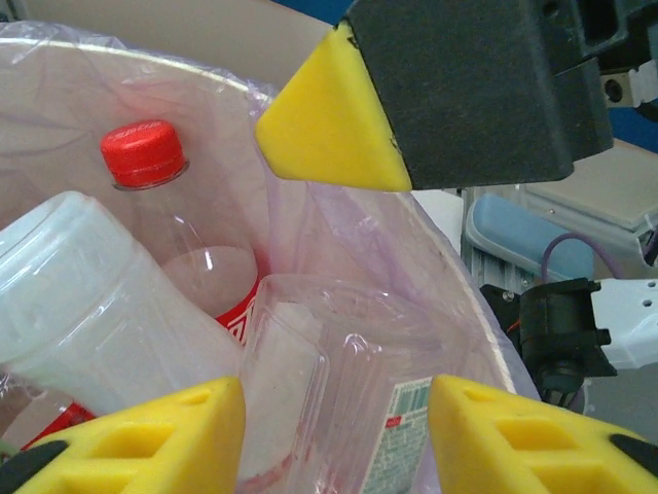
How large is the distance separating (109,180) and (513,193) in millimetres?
579

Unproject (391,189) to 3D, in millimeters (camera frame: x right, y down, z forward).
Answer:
(13, -12, 87)

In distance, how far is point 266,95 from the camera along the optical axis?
15.6cm

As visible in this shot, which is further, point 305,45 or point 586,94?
point 305,45

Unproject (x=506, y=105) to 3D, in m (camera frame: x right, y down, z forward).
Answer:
(0.033, -0.027, 0.076)

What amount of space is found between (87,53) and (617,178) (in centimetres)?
66.9

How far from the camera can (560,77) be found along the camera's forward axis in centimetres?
8.2

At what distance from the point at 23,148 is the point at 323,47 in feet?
0.494

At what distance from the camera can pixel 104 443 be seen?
0.065m

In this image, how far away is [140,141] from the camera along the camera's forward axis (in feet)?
0.498

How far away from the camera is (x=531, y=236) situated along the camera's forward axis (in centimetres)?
51.5

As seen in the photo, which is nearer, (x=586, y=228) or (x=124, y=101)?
(x=124, y=101)

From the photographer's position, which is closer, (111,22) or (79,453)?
(79,453)

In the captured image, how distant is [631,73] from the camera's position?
0.313ft

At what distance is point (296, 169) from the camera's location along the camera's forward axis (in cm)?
9.7

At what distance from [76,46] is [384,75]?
0.415 ft

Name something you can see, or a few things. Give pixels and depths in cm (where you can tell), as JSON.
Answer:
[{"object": "bin", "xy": [452, 277], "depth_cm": 13.9}, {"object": "clear labelled bottle", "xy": [351, 381]}]

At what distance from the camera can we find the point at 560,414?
0.230ft
